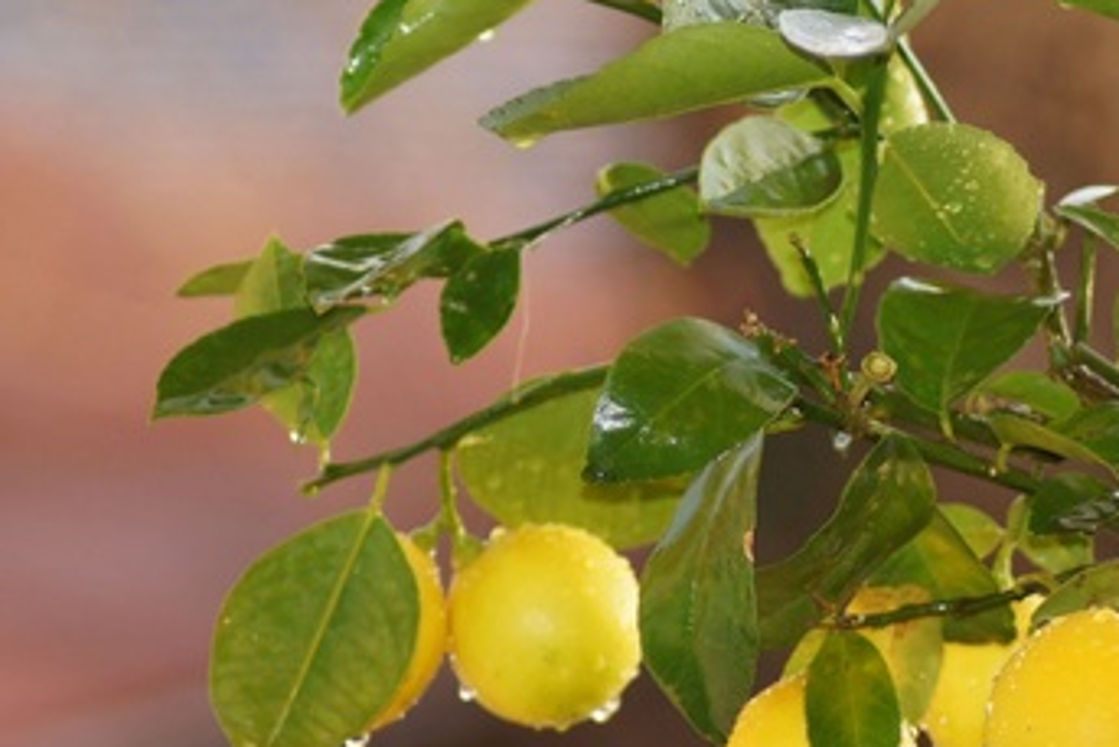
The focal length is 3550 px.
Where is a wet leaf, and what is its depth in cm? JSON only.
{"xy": [314, 640], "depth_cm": 94.8}
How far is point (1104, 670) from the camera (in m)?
0.875
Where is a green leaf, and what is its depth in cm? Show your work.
Position in the image: (660, 83)
Endpoints: (484, 122), (807, 60)
Span in the image = √((807 − 484)² + (122 − 60)²) = 329 px
Physical span ≈ 7.8 cm
Distance = focal length × physical span ÷ span in the image = 3550 × 7.8 ÷ 329 = 84.2 cm
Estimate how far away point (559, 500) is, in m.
1.028
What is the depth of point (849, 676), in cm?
89.7
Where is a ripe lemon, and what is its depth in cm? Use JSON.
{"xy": [1097, 729], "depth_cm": 87.0}
